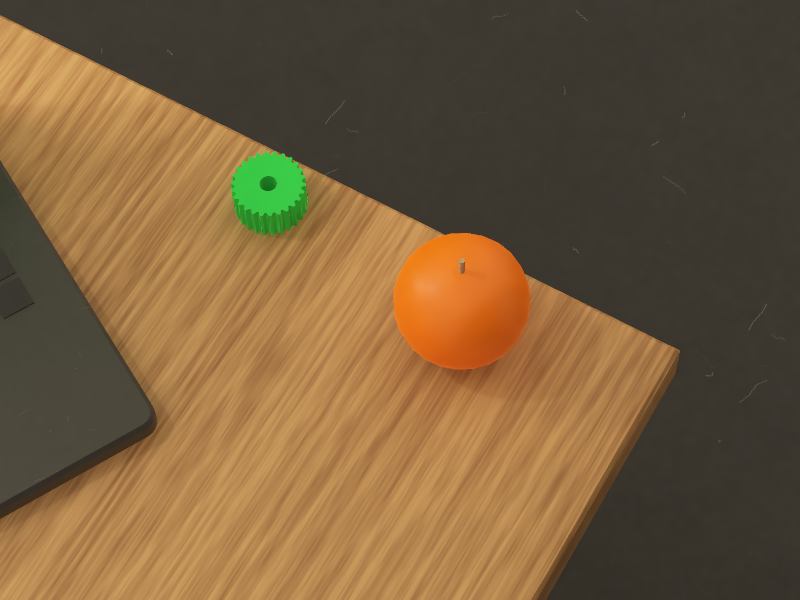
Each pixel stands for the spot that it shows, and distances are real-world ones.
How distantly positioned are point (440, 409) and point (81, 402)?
16.5 cm

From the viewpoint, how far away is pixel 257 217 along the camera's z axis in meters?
1.015

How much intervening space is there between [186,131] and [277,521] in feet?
0.697

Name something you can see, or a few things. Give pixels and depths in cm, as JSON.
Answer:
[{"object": "gear", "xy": [269, 193], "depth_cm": 101.5}]

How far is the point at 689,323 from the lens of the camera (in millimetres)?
1726

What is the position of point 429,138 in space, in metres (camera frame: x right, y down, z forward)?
(0.025, -0.137, 1.812)

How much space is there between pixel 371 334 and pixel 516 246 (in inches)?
30.38

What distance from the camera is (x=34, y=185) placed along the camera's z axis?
1.042m

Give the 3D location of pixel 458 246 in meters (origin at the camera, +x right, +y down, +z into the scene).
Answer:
(0.026, -0.024, 0.958)

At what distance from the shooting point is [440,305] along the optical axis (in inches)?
37.28

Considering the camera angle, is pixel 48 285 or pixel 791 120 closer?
pixel 48 285

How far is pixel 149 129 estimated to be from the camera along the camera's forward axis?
3.463 feet

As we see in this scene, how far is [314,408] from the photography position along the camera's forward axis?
98.4 centimetres

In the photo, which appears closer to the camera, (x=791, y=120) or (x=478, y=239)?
(x=478, y=239)

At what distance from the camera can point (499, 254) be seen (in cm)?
96.0

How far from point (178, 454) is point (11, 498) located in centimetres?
7.8

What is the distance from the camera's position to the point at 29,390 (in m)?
0.978
